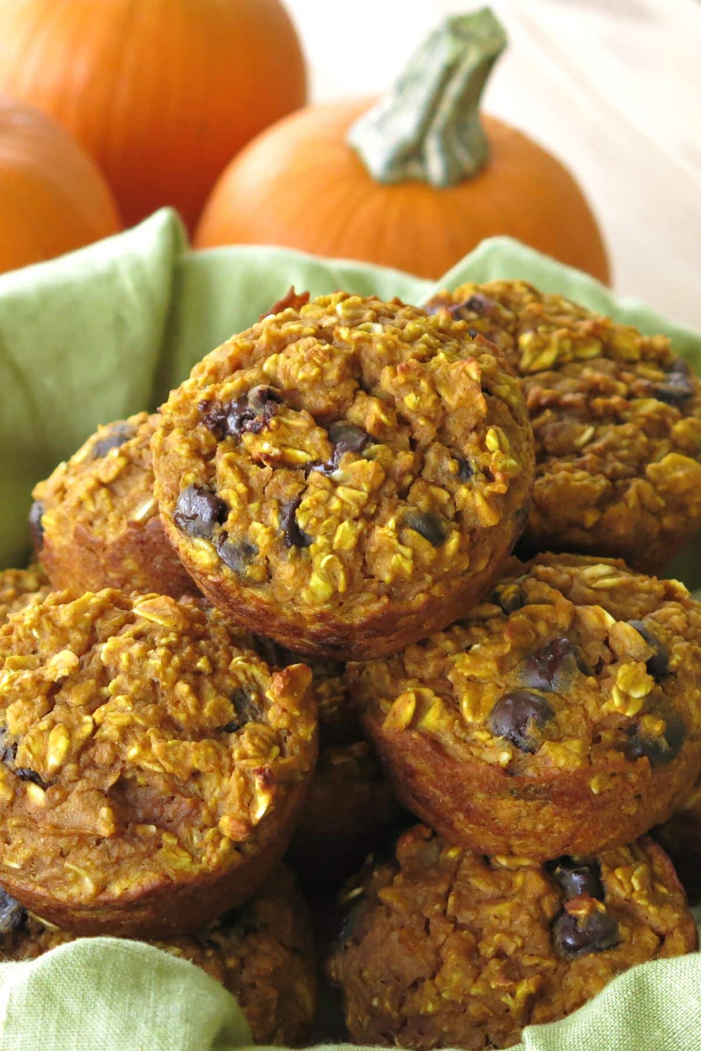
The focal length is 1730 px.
Could you tell me the width of the baked oatmeal pumpkin muffin near (344,472), in meters?
around 0.065 metres
Work out which of the baked oatmeal pumpkin muffin near (344,472) and the pale pumpkin near (407,174) is closer to the camera.
the baked oatmeal pumpkin muffin
Along its longest axis, how long is the chocolate chip near (240,413), in meters?
around 0.014 metres
